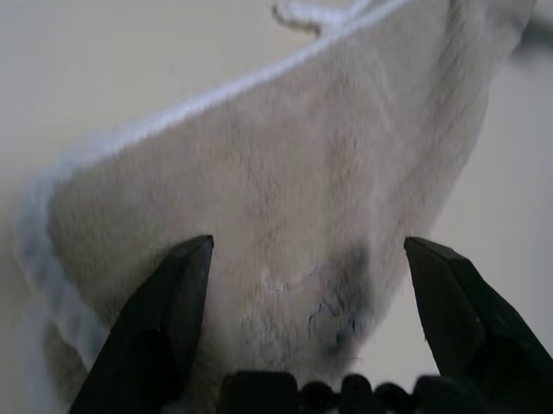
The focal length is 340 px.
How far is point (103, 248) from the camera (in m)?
0.125
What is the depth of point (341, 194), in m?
0.173
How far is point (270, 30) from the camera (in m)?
0.199
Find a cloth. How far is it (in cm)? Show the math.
Location: (294, 216)
Endpoints: (217, 88), (381, 318)
Size in pixels = √((381 − 217)² + (318 − 88)²) = 282 px
True size ≈ 13.8 cm
Distance from the camera = focal length × true size / size in pixels = 340 × 13.8 / 282 = 16.6 cm
